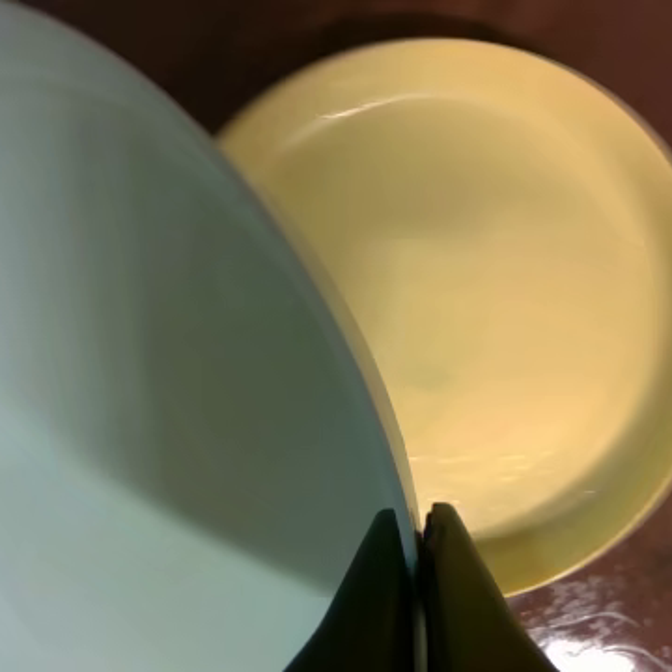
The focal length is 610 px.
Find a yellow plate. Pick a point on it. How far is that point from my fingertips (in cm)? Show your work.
Where the fingertips would meet: at (398, 555), depth ≈ 9.5 cm
Yellow plate: at (482, 198), depth ≈ 21.9 cm
Ahead = object depth - fingertip depth = 21.9 - 9.5 = 12.4 cm
Right of the fingertips ≈ 3.0 cm
Down from the fingertips ≈ -8.4 cm
Straight-line distance = √(ahead² + right² + down²) = √(12.4² + 3.0² + (-8.4)²) = 15.3 cm
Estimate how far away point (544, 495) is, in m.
0.219
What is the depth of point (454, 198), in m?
0.218
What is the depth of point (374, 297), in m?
0.217
